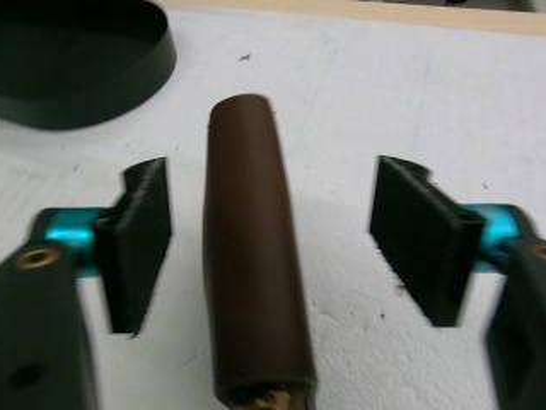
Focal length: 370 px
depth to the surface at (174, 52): 31 cm.
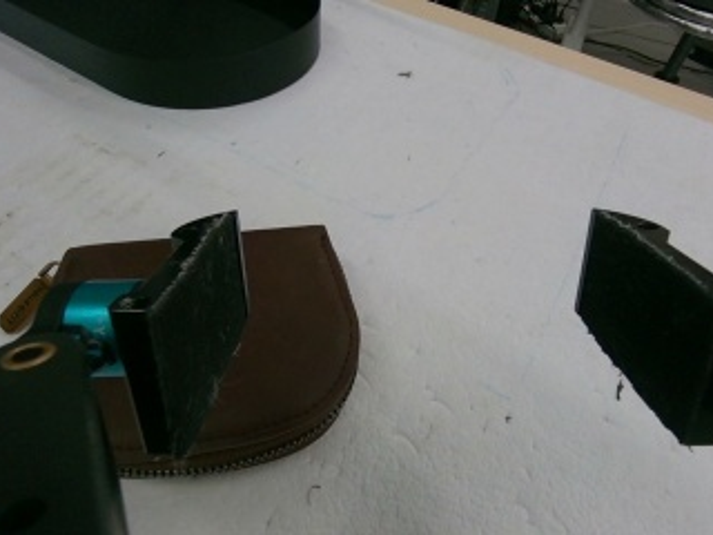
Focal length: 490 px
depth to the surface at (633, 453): 17 cm.
